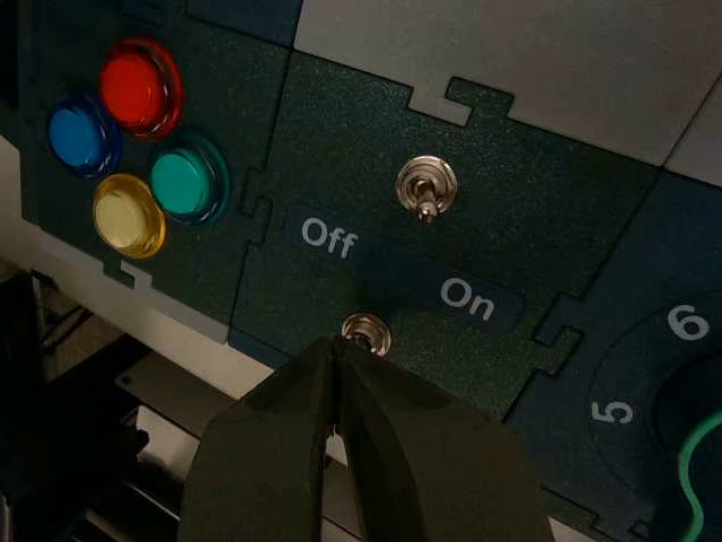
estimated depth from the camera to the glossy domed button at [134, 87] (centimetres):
15
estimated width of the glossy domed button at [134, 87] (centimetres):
3
